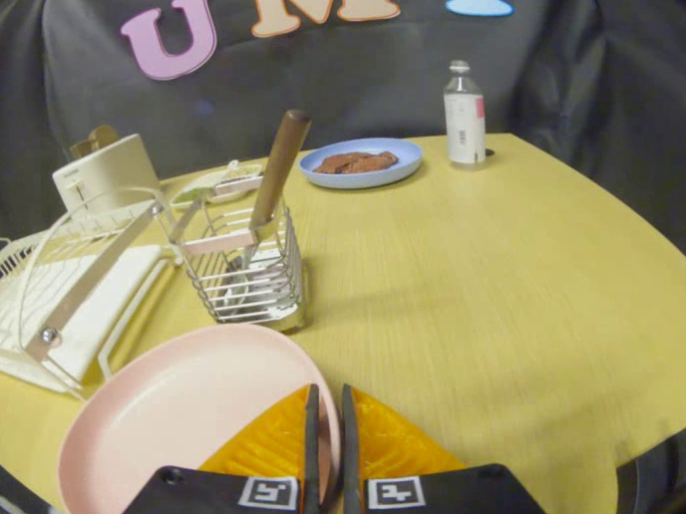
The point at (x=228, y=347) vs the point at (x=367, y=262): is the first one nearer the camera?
yes
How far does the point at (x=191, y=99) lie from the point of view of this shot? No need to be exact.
About 0.71 m from the camera.
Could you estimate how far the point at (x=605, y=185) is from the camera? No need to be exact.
It's roughly 0.67 m from the lens.
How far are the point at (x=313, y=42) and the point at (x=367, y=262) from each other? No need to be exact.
Close to 0.67 m.
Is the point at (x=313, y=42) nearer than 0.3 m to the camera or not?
no
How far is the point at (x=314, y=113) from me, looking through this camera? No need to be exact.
Estimated at 0.73 m.
